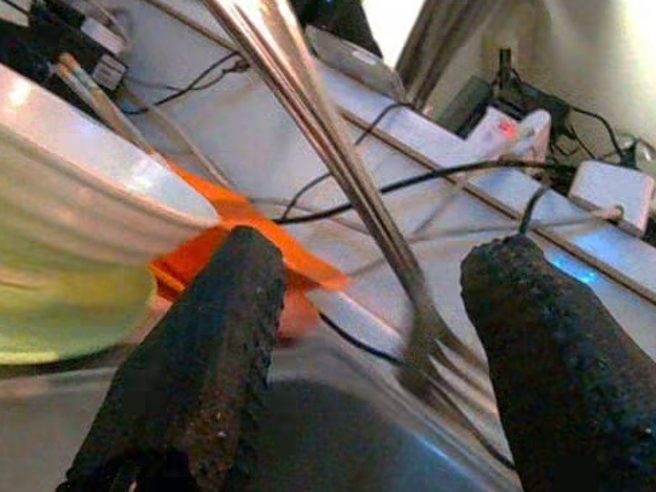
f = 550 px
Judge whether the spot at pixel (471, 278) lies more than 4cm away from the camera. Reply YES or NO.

YES

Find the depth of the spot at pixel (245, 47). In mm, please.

roughly 85mm

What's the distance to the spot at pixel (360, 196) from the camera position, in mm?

roughly 112mm

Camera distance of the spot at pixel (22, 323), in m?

roughly 0.21m

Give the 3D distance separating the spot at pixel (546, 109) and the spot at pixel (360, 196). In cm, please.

roughly 53cm

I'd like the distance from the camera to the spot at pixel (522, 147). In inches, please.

roughly 21in

